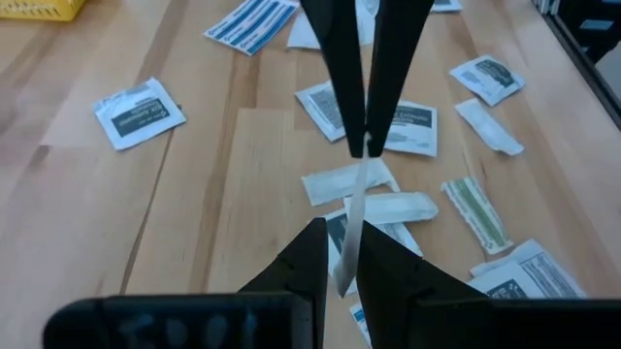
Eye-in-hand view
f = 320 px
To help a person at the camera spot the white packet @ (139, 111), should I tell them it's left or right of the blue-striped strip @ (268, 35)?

Left

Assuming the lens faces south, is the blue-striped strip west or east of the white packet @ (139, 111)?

West

